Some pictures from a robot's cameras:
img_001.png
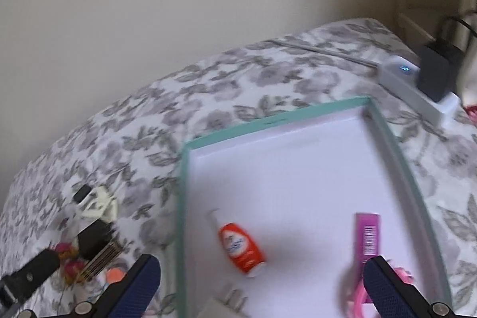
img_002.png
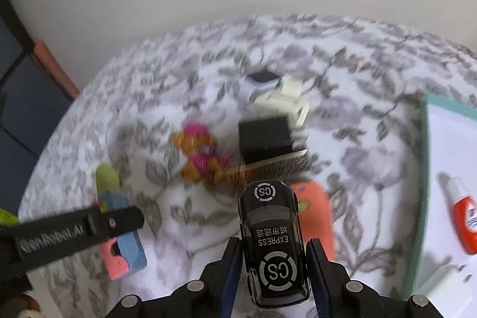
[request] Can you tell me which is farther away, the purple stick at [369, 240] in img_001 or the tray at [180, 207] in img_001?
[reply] Looks like the tray.
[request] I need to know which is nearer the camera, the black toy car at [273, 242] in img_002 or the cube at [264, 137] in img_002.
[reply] Going with the black toy car.
